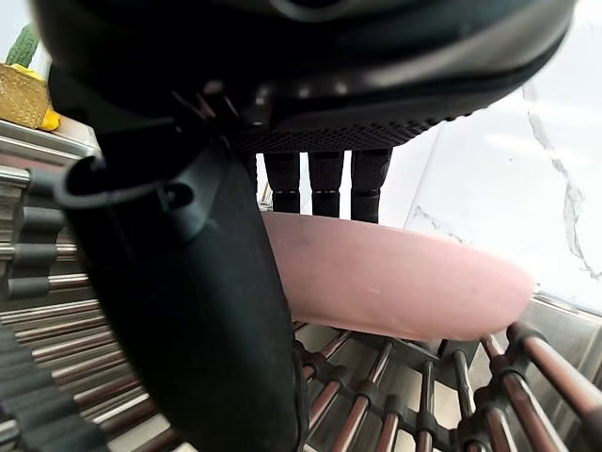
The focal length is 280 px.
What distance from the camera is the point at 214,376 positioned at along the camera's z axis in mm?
52

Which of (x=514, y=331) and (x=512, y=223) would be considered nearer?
(x=514, y=331)

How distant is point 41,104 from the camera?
0.680 m

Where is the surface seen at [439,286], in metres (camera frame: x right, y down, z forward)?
(0.043, 0.019, 0.093)

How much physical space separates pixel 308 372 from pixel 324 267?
8.3 centimetres

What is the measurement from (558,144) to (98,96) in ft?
1.458

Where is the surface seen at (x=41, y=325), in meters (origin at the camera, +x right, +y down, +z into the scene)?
(-0.117, 0.042, 0.122)

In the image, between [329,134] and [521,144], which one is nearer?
[329,134]

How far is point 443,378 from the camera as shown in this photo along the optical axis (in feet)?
0.622

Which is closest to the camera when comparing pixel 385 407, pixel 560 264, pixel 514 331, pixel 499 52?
pixel 499 52

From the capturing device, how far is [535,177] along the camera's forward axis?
33.9cm

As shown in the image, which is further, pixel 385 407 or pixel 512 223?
pixel 512 223

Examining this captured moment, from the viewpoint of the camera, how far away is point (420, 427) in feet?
0.431

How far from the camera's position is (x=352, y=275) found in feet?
0.292

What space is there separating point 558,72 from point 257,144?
44.0cm

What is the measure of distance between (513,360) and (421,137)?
349mm

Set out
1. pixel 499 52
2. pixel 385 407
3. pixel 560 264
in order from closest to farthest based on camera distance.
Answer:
pixel 499 52, pixel 385 407, pixel 560 264

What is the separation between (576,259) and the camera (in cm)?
31.9

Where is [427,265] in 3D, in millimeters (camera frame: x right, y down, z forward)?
(39, 12, 93)

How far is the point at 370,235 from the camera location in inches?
3.58

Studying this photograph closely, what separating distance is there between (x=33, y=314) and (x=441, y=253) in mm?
169

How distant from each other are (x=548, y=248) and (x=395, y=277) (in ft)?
1.146

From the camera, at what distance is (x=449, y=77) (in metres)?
0.050
